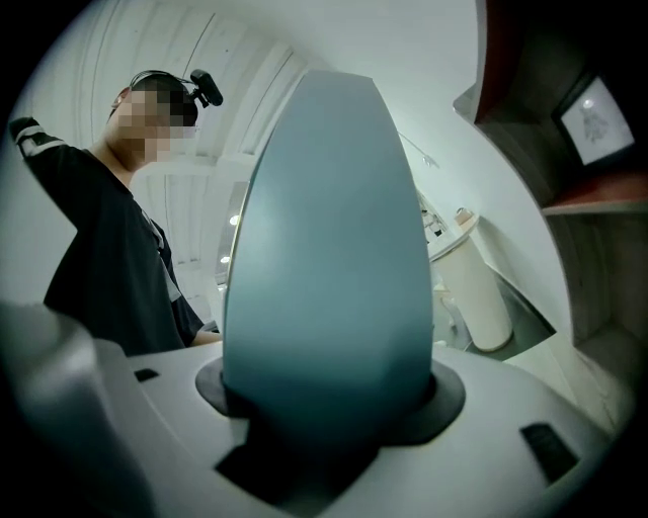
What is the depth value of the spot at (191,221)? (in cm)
around 176.6 centimetres
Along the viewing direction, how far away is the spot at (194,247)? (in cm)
around 218.9 centimetres
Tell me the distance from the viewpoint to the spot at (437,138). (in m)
around 0.620 metres
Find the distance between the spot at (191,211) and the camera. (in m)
around 1.658 metres
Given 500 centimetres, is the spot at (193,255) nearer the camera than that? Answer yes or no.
yes
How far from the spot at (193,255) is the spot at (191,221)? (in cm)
around 89.4 centimetres
